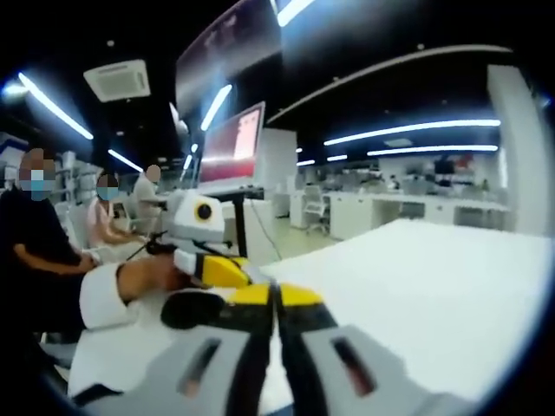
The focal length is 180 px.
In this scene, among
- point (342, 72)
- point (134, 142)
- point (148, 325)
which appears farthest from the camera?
point (134, 142)

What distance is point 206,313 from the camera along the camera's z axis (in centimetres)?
20.8

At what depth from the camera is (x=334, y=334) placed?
5.8 centimetres

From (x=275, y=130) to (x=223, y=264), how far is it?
4789mm

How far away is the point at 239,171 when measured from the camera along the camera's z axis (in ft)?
1.62

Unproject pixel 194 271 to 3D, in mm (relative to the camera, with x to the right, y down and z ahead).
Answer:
(-87, 71, 172)

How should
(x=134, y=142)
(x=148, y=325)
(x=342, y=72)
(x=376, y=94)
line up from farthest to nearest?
(x=134, y=142) > (x=376, y=94) > (x=342, y=72) > (x=148, y=325)

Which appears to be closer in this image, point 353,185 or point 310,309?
point 310,309

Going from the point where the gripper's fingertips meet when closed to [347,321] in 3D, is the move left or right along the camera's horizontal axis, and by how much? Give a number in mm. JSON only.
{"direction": "right", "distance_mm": 88}

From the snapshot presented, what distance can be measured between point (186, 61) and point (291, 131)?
4.40 m

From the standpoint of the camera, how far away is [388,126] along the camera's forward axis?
3671mm

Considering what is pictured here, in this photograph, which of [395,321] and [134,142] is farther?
[134,142]

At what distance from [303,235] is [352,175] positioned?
8.528ft

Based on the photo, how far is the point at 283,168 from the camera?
4656 millimetres

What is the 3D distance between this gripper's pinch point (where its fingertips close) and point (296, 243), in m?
2.74

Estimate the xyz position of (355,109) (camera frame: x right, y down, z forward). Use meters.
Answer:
(1.795, -2.179, 3.442)

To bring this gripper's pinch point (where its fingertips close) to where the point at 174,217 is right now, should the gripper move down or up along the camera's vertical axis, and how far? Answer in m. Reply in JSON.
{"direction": "up", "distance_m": 0.039}

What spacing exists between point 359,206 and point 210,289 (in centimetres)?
250.4

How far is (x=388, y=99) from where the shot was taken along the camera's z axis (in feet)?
8.54

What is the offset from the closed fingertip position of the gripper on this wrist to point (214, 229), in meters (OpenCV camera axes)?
(-0.102, -0.020, 0.129)

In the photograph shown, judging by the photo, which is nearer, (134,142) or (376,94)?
(376,94)

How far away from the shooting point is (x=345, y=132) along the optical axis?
451.4 cm

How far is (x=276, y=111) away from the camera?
12.806 ft

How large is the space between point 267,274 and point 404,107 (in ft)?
13.69

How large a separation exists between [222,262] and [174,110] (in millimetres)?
1265

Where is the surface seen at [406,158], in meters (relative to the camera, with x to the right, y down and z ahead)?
(3.689, -1.340, 4.067)

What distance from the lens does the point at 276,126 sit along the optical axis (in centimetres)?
465.5
